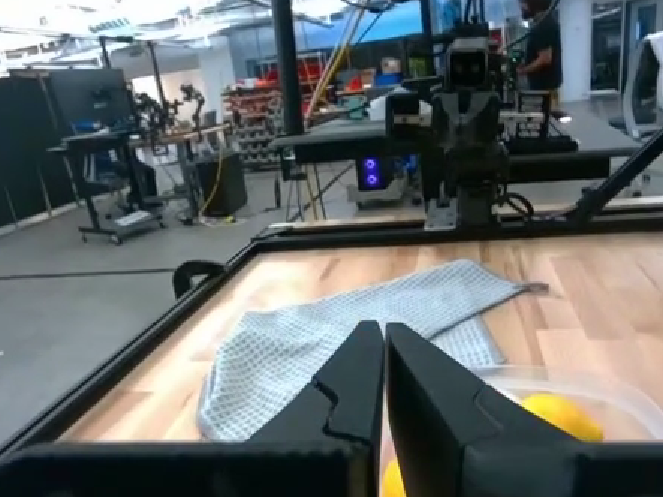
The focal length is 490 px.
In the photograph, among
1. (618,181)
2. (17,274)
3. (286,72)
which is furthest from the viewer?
(17,274)

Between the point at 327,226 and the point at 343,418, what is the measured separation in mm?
815

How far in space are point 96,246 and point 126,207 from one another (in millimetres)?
573

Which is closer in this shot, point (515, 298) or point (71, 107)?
point (515, 298)

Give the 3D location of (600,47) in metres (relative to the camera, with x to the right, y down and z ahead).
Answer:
(2.158, -1.611, 3.847)

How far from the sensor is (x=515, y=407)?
0.066 meters

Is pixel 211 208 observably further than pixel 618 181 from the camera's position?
Yes

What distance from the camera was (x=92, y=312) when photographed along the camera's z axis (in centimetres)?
272.9

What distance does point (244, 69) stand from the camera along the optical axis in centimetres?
495.9

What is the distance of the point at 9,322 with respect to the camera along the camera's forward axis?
9.013ft

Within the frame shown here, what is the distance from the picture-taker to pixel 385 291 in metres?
0.597

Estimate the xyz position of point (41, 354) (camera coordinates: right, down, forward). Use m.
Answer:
(-1.403, 0.511, 2.334)

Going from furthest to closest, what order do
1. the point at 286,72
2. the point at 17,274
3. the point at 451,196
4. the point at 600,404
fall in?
the point at 17,274
the point at 286,72
the point at 451,196
the point at 600,404

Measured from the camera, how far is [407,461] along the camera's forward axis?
8.1 cm

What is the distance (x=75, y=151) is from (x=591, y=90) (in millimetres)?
4266

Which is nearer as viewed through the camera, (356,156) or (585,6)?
(356,156)

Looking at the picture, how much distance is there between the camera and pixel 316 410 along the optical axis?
6.5 centimetres

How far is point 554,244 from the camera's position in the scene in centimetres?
69.7

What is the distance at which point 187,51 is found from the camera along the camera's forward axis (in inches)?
196.31

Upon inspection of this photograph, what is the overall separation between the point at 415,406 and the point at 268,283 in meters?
0.635

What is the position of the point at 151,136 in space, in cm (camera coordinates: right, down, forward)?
(-148.8, -92.3, 404.5)

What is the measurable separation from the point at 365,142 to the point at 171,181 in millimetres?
3625

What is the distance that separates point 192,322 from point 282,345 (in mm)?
177
